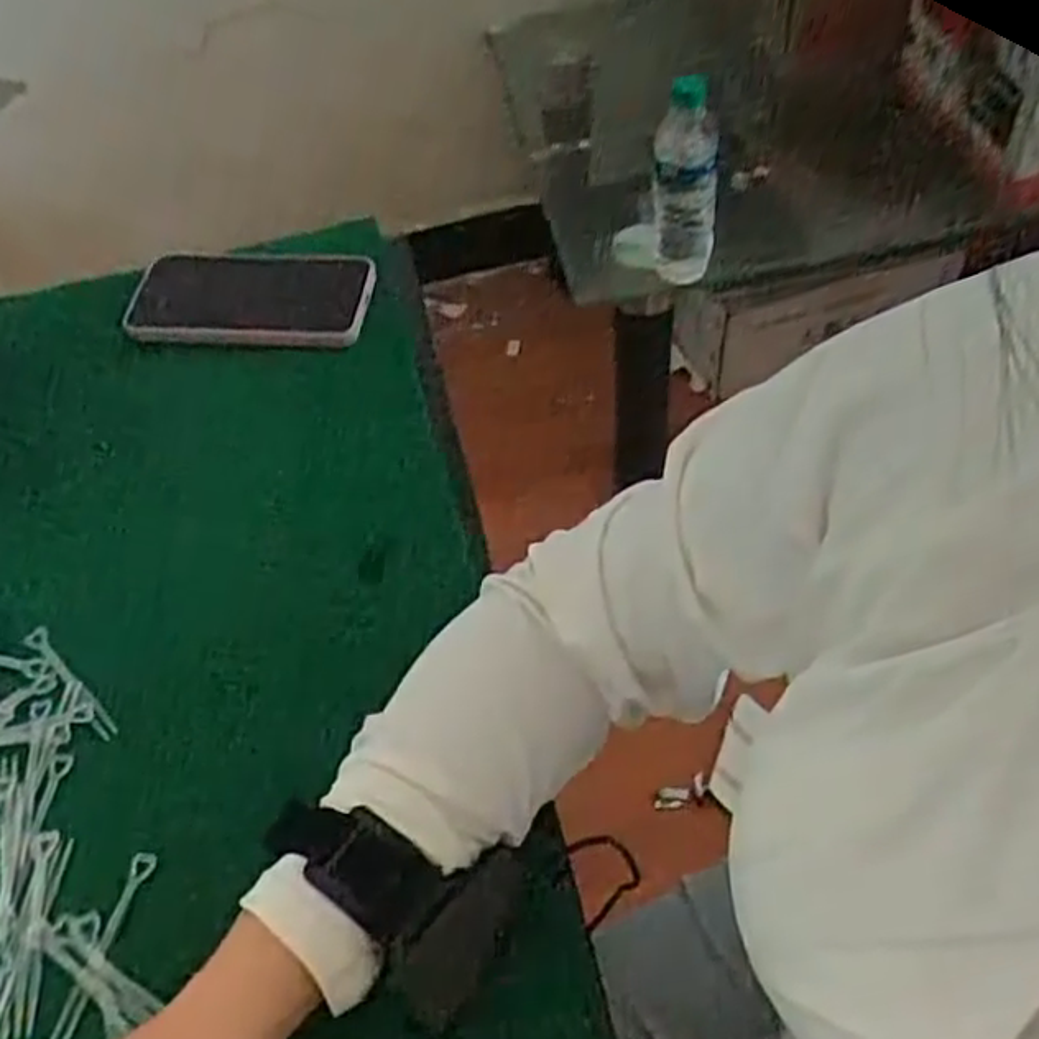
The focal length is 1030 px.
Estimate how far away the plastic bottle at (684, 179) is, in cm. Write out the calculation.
Endpoints: (684, 74), (684, 286)
Real size: about 22.3 cm
Apparent size = 286 - 74 = 212 px
Distance = focal length * real size / apparent size = 1030 * 22.3 / 212 = 108.3 cm
